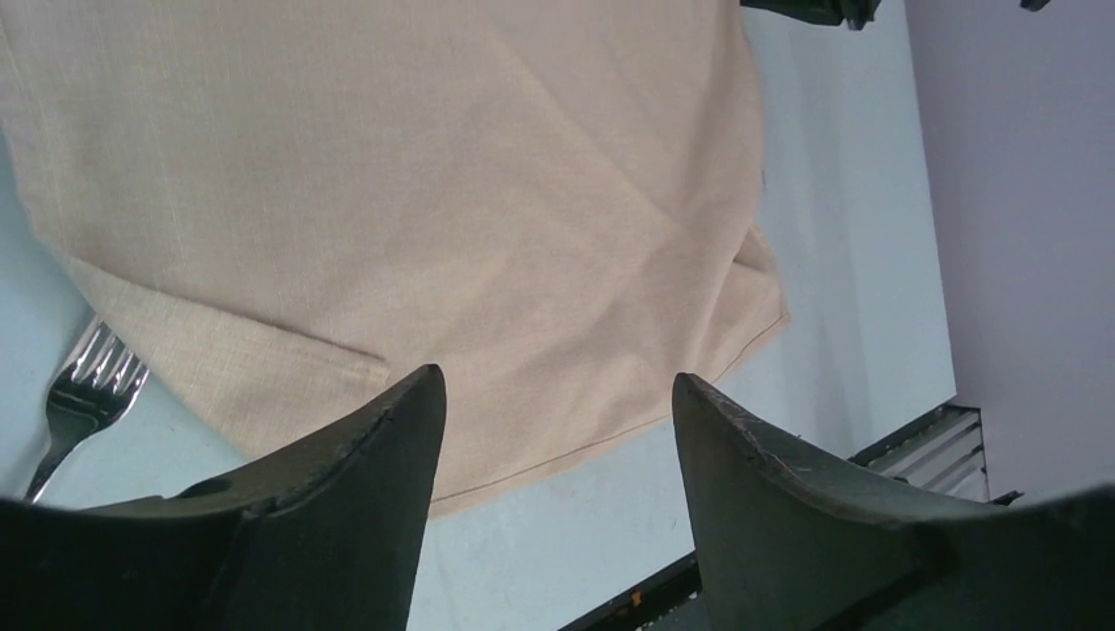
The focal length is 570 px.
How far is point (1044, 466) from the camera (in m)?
0.655
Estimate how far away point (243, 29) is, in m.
0.262
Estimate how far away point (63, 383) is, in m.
0.219
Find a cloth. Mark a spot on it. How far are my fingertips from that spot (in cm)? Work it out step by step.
Where the fingertips would meet: pixel (554, 385), depth: about 14.9 cm
Cloth: pixel (354, 189), depth: about 28.7 cm
Forward = object depth - fingertip depth = 28.7 - 14.9 = 13.8 cm
Right of the fingertips: about -10.3 cm
Down from the fingertips: about -8.3 cm
Straight-line distance = sqrt(forward^2 + right^2 + down^2) = sqrt(13.8^2 + (-10.3)^2 + (-8.3)^2) = 19.1 cm
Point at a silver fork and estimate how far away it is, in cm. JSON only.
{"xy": [103, 373], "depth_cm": 22.6}
